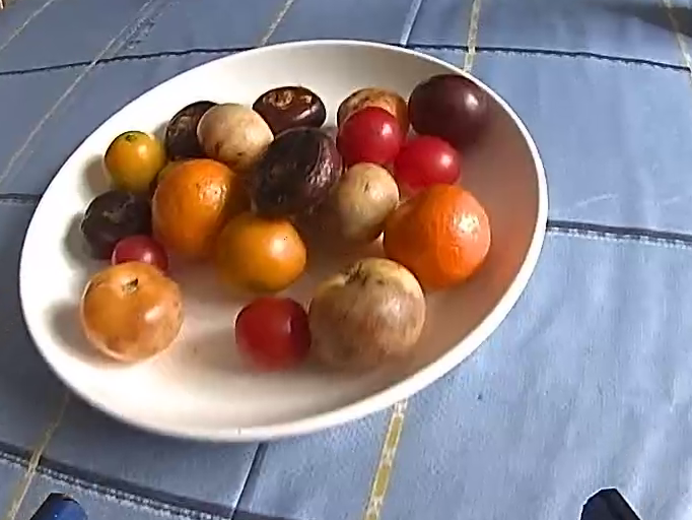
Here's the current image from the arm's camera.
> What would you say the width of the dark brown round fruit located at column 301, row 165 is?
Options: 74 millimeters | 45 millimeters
45 millimeters
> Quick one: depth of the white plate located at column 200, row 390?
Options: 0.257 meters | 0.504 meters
0.257 meters
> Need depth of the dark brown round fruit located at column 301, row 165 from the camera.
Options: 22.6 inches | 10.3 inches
10.3 inches
